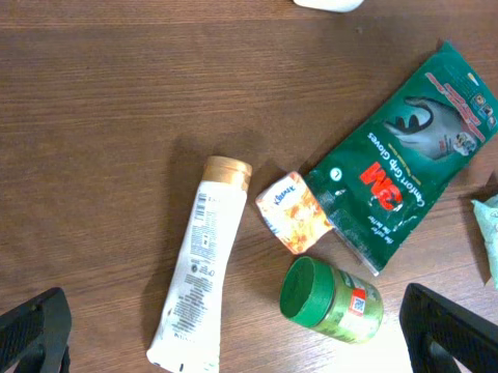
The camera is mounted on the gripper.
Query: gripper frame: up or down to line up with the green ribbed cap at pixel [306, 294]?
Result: You'd move down.
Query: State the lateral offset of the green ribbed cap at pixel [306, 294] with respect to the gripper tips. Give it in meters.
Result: Looks like 0.066 meters right.
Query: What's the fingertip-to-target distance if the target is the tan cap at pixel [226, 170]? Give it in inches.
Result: Distance is 9.2 inches.
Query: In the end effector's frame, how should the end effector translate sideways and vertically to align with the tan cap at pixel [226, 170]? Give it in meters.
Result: Move 0.010 meters left and 0.055 meters down.
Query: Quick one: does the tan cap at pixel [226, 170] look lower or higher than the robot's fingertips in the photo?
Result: The tan cap at pixel [226, 170] is higher in the photo.
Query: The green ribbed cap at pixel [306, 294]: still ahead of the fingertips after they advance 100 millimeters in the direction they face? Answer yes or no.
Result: Yes.
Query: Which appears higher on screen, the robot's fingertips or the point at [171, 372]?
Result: The robot's fingertips are higher in the picture.
